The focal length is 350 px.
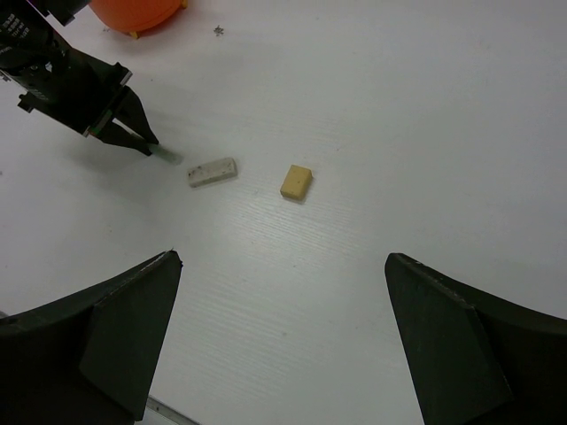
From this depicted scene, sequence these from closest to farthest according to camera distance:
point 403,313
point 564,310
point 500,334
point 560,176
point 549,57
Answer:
point 500,334 → point 403,313 → point 564,310 → point 560,176 → point 549,57

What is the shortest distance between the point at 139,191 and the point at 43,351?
1.161ft

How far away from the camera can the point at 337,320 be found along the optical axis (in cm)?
29.9

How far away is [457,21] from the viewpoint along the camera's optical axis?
1.345 feet

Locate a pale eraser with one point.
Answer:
(213, 172)

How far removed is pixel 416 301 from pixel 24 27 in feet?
1.079

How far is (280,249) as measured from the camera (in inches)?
13.25

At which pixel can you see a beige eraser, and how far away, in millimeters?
(296, 180), 351 millimeters

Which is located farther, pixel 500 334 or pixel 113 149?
pixel 113 149

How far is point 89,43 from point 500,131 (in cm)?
57.9

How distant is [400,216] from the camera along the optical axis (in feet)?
1.069

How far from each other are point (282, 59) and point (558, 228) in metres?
0.345

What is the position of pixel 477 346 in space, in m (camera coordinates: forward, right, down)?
(0.077, 0.044, 0.030)

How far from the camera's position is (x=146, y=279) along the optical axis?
11.7cm

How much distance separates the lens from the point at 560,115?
33.6 centimetres

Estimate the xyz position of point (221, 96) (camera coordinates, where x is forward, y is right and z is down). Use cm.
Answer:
(43.5, -7.4, -14.4)

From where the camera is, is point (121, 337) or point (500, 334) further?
point (121, 337)

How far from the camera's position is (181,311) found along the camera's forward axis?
1.085 feet

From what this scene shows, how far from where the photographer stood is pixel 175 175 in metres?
0.398
